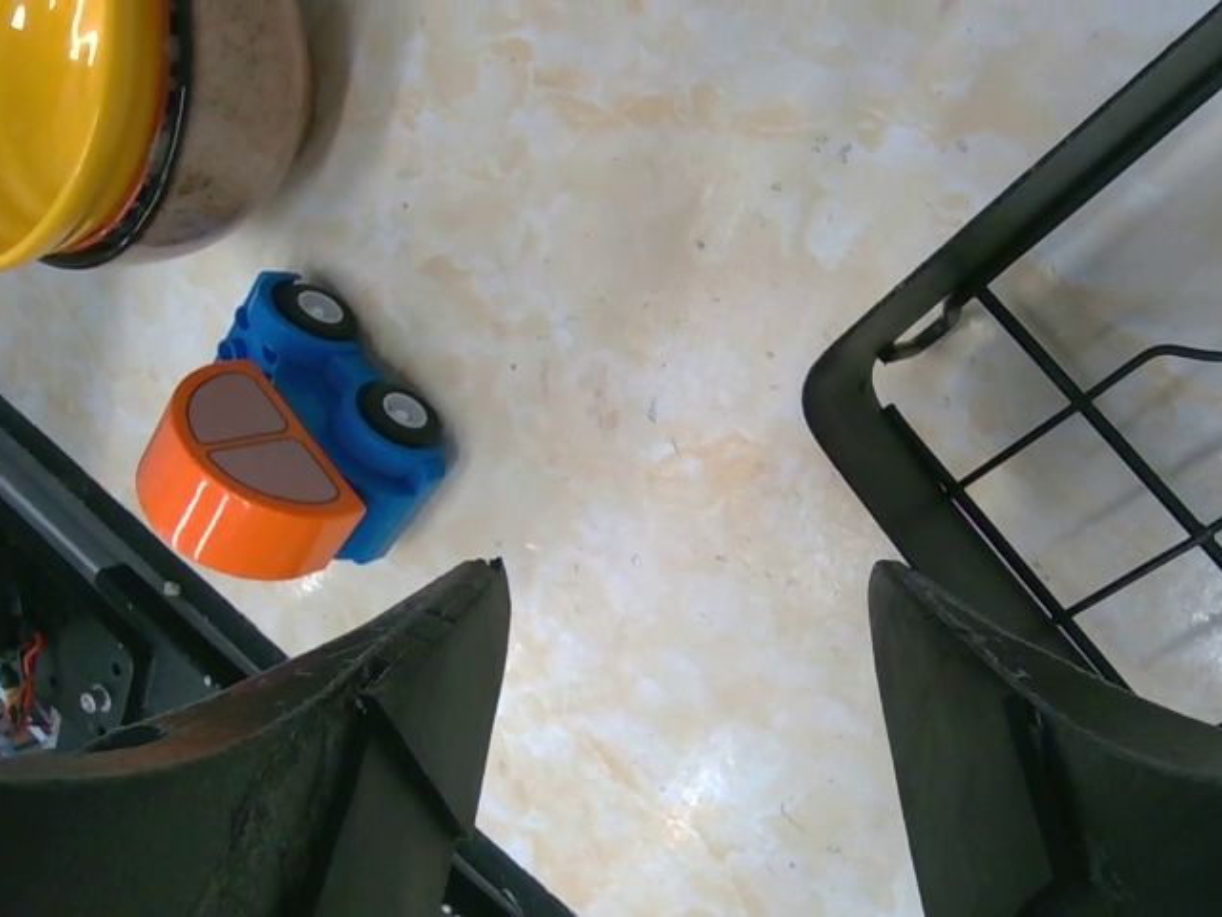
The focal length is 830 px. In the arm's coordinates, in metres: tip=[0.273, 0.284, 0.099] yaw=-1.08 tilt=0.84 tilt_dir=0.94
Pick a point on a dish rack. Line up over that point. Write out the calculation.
Dish rack: pixel (927, 507)
Going straight down, the gripper lands at: (821, 502)
Error right in the picture ≈ 0.029 m
Error up in the picture ≈ 0.001 m
Picture right, in the arm's axes = (cos(yaw), sin(yaw)) = (cos(-1.08), sin(-1.08)) = (0.471, -0.882)
Picture up, in the arm's axes = (-sin(yaw), cos(yaw)) = (0.882, 0.471)
Move = error right · picture right + error up · picture up = 0.029 · (0.471, -0.882) + 0.001 · (0.882, 0.471) = (0.015, -0.025) m
Goal = tip + move = (0.273, 0.284) + (0.015, -0.025) = (0.288, 0.259) m
Length of the move = √(0.015² + (-0.025)²) = 0.029 m
Lined up before the move (within 0.02 m)? 0.029 ≥ 0.02, so no
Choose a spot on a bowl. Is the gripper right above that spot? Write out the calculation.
Bowl: pixel (33, 75)
Going straight down, the gripper lands at: (821, 502)
Error right in the picture ≈ -0.231 m
Error up in the picture ≈ 0.121 m
Picture right, in the arm's axes = (cos(yaw), sin(yaw)) = (cos(-1.08), sin(-1.08)) = (0.471, -0.882)
Picture up, in the arm's axes = (-sin(yaw), cos(yaw)) = (0.882, 0.471)
Move = error right · picture right + error up · picture up = -0.231 · (0.471, -0.882) + 0.121 · (0.882, 0.471) = (-0.002, 0.261) m
Goal = tip + move = (0.273, 0.284) + (-0.002, 0.261) = (0.271, 0.545) m
Length of the move = √((-0.002)² + 0.261²) = 0.261 m
Lined up (within 0.02 m)? 0.261 ≥ 0.02, so no
